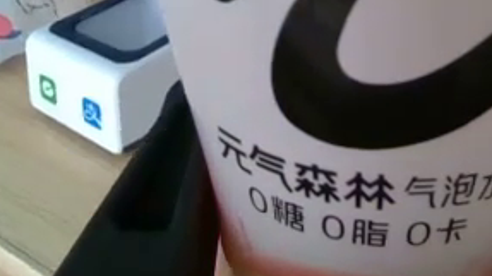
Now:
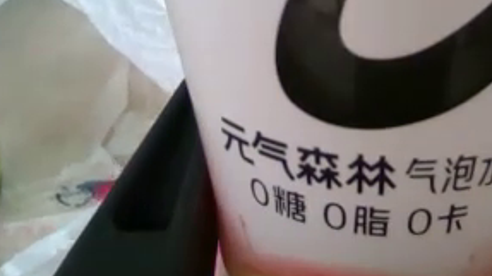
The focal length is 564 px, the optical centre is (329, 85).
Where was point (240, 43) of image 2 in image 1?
moved
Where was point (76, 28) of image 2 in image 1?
out of view
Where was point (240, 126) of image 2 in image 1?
on the gripper
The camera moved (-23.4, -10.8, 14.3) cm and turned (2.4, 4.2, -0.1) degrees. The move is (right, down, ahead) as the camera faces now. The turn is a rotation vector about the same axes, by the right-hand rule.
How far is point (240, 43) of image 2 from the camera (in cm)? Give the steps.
Match in image 1: it moved, so can't triangulate
Depth ≈ 6.2 cm
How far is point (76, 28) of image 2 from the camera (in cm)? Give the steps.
Match in image 1: out of view, so can't triangulate
Depth ≈ 41.8 cm
